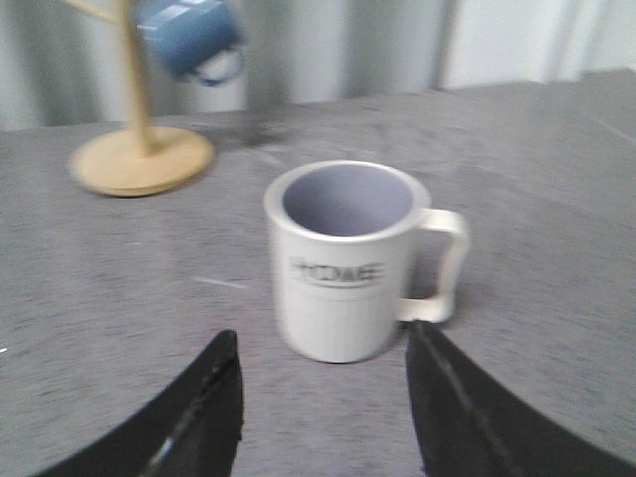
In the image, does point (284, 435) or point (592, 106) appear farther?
point (592, 106)

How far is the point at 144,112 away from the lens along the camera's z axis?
47.1cm

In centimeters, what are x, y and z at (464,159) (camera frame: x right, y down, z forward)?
(15.5, -7.0, 50.7)

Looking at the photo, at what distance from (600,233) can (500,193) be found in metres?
0.09

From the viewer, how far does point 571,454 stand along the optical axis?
0.06 meters

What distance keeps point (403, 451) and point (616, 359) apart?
0.15 metres

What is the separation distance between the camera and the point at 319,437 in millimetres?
258

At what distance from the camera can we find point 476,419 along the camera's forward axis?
0.07 metres

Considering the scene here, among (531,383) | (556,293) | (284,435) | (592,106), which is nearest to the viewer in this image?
(284,435)

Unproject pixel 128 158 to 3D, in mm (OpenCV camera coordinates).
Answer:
(-185, -68, 489)

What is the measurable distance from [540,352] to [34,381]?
302 millimetres

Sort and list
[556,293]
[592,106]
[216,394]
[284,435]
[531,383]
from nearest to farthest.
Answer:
[216,394] → [284,435] → [531,383] → [556,293] → [592,106]

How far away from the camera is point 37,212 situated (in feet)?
1.43

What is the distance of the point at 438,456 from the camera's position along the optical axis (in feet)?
0.28

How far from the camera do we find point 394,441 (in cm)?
25.6

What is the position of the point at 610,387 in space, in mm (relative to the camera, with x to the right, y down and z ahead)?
(168, 91, 281)

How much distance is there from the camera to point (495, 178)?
1.553 feet

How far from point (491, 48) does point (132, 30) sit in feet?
1.51

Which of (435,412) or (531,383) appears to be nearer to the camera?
(435,412)

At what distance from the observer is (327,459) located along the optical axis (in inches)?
9.78

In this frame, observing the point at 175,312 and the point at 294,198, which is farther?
the point at 175,312

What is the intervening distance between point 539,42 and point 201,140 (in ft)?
1.53

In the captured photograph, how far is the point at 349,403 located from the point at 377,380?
23 mm
